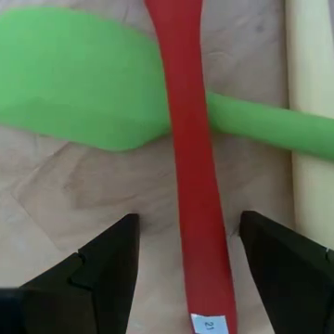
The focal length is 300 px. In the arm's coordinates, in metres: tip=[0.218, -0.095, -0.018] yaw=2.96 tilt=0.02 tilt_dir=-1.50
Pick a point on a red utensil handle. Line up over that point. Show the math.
Red utensil handle: pixel (194, 176)
Spot straight below the gripper: (189, 222)
Gap right in the picture ≈ -0.001 m
Gap up in the picture ≈ 0.023 m
Picture right, in the arm's axes = (cos(yaw), sin(yaw)) = (cos(2.96), sin(2.96)) = (-0.984, 0.181)
Picture up, in the arm's axes = (-sin(yaw), cos(yaw)) = (-0.181, -0.984)
Move = gap right × picture right + gap up × picture up = -0.001 × (-0.984, 0.181) + 0.023 × (-0.181, -0.984) = (-0.003, -0.023) m
Goal = tip + move = (0.218, -0.095) + (-0.003, -0.023) = (0.215, -0.118) m
Distance to move = √((-0.003)² + (-0.023)²) = 0.023 m
Lined up before moving (within 0.02 m)? 0.023 ≥ 0.02, so no
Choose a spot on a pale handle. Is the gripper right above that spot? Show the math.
Pale handle: pixel (328, 202)
Spot straight below the gripper: (189, 222)
Gap right in the picture ≈ 0.036 m
Gap up in the picture ≈ 0.018 m
Picture right, in the arm's axes = (cos(yaw), sin(yaw)) = (cos(2.96), sin(2.96)) = (-0.984, 0.181)
Picture up, in the arm's axes = (-sin(yaw), cos(yaw)) = (-0.181, -0.984)
Move = gap right × picture right + gap up × picture up = 0.036 × (-0.984, 0.181) + 0.018 × (-0.181, -0.984) = (-0.039, -0.011) m
Goal = tip + move = (0.218, -0.095) + (-0.039, -0.011) = (0.179, -0.106) m
Distance to move = √((-0.039)² + (-0.011)²) = 0.041 m
Lined up (within 0.02 m)? 0.041 ≥ 0.02, so no
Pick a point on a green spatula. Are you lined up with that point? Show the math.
Green spatula: pixel (76, 84)
Spot straight below the gripper: (189, 222)
Gap right in the picture ≈ -0.036 m
Gap up in the picture ≈ 0.049 m
Picture right, in the arm's axes = (cos(yaw), sin(yaw)) = (cos(2.96), sin(2.96)) = (-0.984, 0.181)
Picture up, in the arm's axes = (-sin(yaw), cos(yaw)) = (-0.181, -0.984)
Move = gap right × picture right + gap up × picture up = -0.036 × (-0.984, 0.181) + 0.049 × (-0.181, -0.984) = (0.027, -0.055) m
Goal = tip + move = (0.218, -0.095) + (0.027, -0.055) = (0.245, -0.150) m
Distance to move = √(0.027² + (-0.055)²) = 0.061 m
Lined up (within 0.02 m)? 0.061 ≥ 0.02, so no
